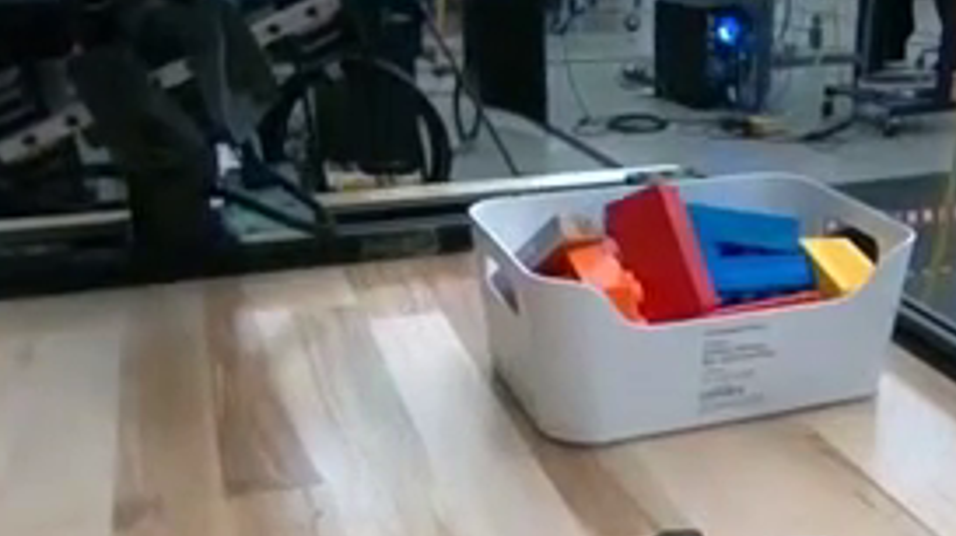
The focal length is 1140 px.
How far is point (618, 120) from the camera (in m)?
4.848
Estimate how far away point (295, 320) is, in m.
0.634
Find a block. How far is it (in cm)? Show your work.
Position in the image: (649, 225)
Opposite edges: (637, 192), (682, 317)
Apparent size = sqrt((682 - 637)**2 + (317 - 192)**2) = 133 px
Actual size ~ 6.3 cm
Distance from the camera = focal length * actual size / apparent size = 1140 * 6.3 / 133 = 54.0 cm
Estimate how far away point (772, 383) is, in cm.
53.9
